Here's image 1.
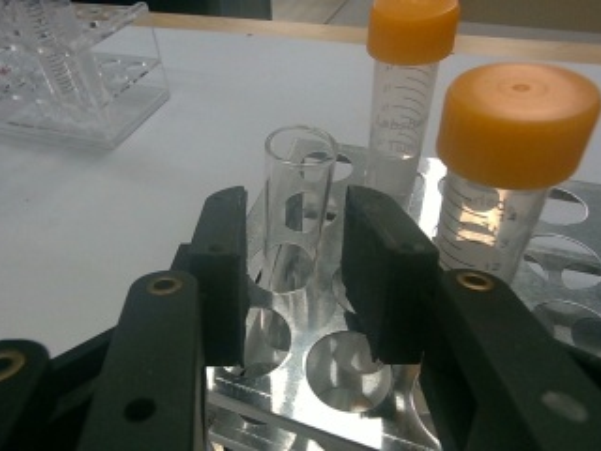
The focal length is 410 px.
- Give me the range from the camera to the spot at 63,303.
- Roughly 7.5 inches.
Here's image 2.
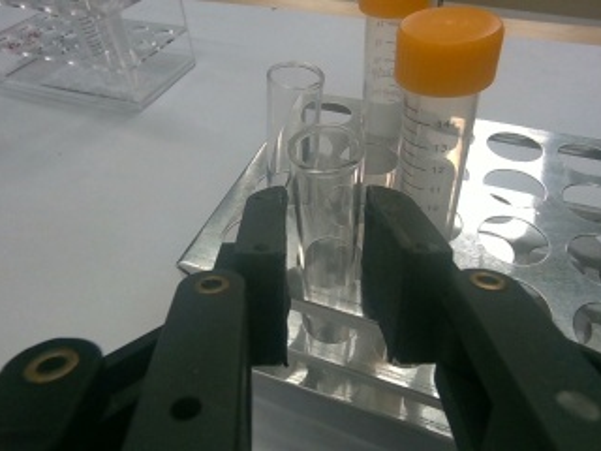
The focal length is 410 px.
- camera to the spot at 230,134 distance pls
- Close to 11.2 inches.
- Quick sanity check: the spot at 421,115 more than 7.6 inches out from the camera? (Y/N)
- N.
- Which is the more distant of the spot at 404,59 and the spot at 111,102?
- That's the spot at 111,102.
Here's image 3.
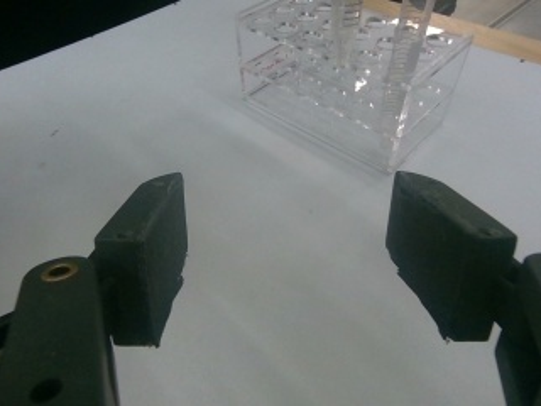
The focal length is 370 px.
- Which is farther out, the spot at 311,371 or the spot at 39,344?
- The spot at 311,371 is further.
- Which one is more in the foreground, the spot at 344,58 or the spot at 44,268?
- That would be the spot at 44,268.
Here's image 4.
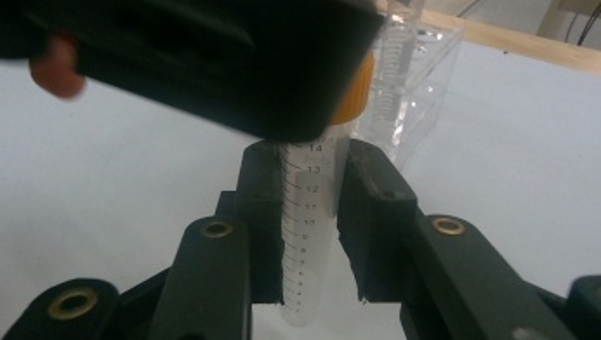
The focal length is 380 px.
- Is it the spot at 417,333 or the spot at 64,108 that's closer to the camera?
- Pretty sure it's the spot at 417,333.
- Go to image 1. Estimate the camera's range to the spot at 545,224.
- That's 4.8 inches.
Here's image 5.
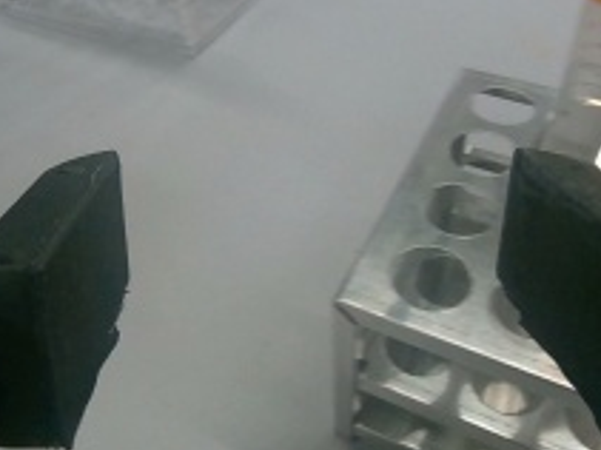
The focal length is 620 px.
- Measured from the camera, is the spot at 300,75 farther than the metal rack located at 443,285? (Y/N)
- Y.
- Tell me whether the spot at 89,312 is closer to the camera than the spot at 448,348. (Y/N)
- Y.
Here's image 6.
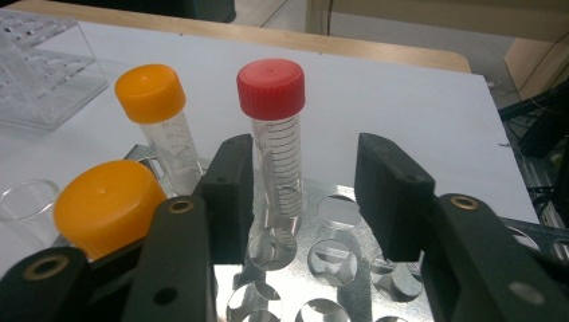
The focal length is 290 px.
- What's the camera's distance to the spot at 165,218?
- It's roughly 2.4 inches from the lens.
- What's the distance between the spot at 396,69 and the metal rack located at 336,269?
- Approximately 12.3 inches.
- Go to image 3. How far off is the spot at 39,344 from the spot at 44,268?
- That's roughly 0.8 inches.
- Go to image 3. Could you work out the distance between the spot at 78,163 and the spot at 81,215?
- approx 2.3 inches
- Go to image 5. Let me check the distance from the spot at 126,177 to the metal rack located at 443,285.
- Around 6.8 inches, point to point.
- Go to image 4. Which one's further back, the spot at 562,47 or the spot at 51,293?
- The spot at 562,47 is the farther one.
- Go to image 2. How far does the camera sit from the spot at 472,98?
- 3.4 inches or so.
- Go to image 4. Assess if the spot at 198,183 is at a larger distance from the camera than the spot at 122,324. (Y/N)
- Y.
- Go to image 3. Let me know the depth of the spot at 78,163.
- That's 11.2 inches.
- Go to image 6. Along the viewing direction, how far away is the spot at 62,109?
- Looks like 10.9 inches.
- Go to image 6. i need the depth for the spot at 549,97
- 41.3 inches from the camera.
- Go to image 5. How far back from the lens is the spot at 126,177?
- The spot at 126,177 sits about 10.9 inches away.
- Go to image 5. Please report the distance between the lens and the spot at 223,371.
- It's 8.4 inches away.
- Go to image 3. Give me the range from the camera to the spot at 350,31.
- It's about 10.4 inches away.
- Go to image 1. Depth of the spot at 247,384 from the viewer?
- It's about 3.2 inches away.
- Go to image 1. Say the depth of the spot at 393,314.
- The spot at 393,314 sits about 3.2 inches away.
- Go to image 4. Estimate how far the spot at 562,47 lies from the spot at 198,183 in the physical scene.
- My estimate is 16.1 inches.
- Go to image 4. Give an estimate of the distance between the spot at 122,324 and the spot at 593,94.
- It comes to 14.8 inches.
